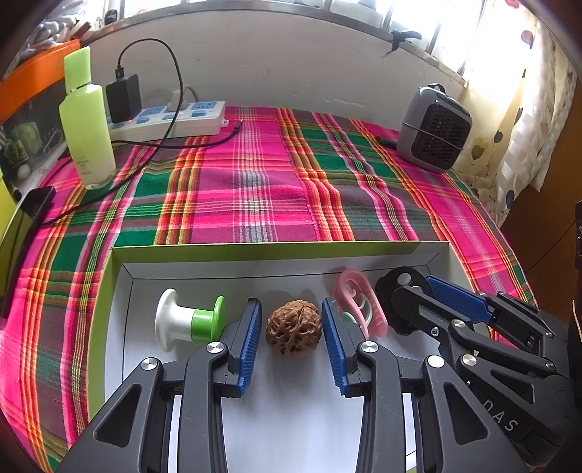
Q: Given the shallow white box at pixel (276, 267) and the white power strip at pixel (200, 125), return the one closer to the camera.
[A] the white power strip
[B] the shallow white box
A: B
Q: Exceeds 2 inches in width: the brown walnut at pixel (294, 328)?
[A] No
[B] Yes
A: A
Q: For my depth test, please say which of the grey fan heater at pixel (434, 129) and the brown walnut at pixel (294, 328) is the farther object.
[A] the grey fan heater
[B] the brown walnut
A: A
